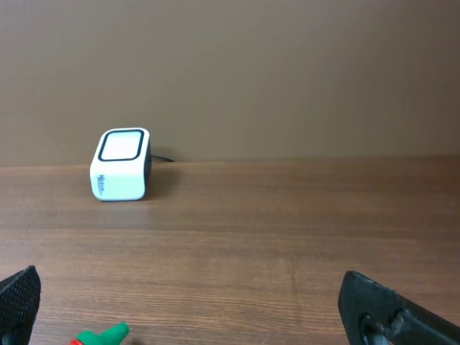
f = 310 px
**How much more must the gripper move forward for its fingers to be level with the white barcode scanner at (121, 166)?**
around 0.383 m

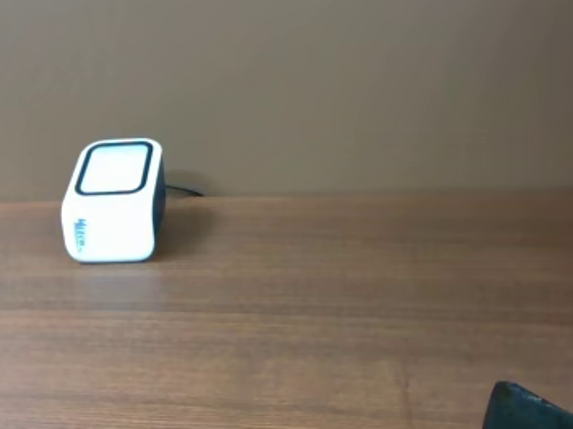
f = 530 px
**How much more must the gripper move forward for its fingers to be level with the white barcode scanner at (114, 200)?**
around 0.386 m

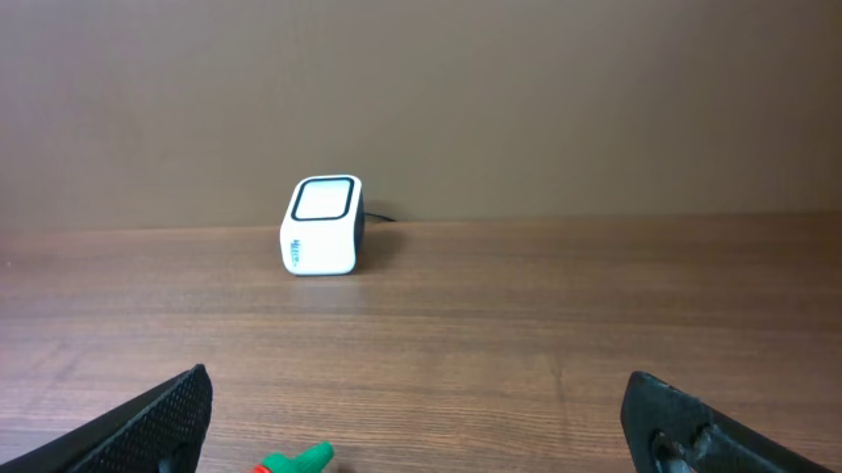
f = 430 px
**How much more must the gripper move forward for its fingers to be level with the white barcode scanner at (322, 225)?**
around 0.386 m

